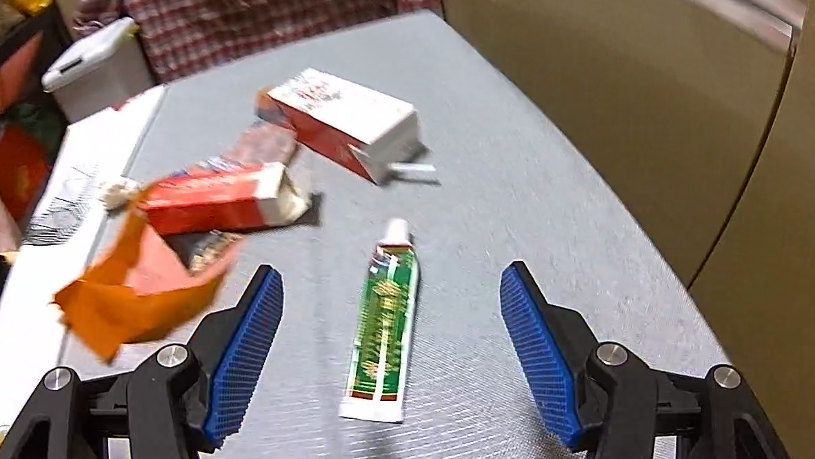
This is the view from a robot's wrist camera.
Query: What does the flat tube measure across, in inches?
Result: Approximately 1.1 inches.
